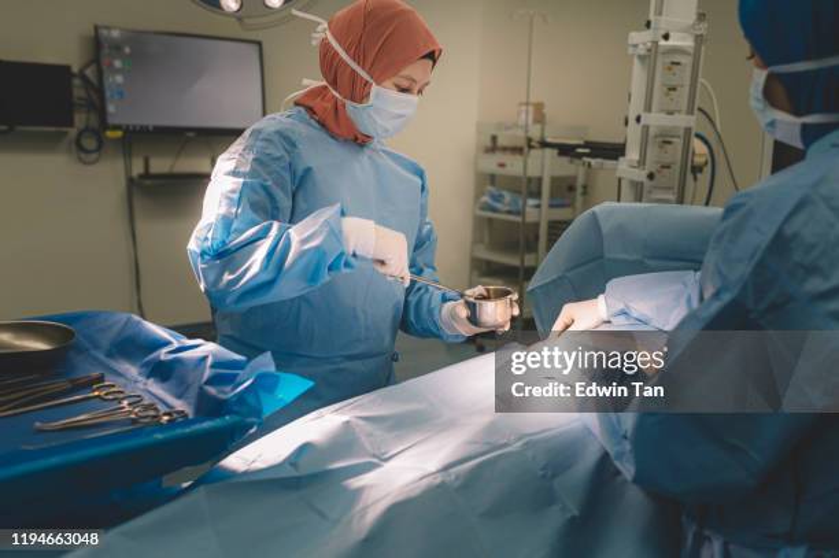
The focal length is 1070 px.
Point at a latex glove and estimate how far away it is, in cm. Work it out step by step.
Position in the image: (461, 317)
Edges: (440, 317), (518, 313)
Size in the image = sqrt((518 - 440)^2 + (317 - 313)^2) = 78 px
Actual size: about 17.6 cm
Depth = focal length * actual size / size in the image = 1070 * 17.6 / 78 = 241.4 cm
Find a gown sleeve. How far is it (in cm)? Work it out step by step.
Position in the image: (262, 229)
Edges: (251, 129), (270, 302)
Size in the image = sqrt((270 - 251)^2 + (302 - 129)^2) = 174 px
Actual size: about 35.0 cm
Depth = focal length * actual size / size in the image = 1070 * 35.0 / 174 = 215.2 cm
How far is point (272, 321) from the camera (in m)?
2.317
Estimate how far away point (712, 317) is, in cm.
153.0
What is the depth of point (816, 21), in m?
1.595
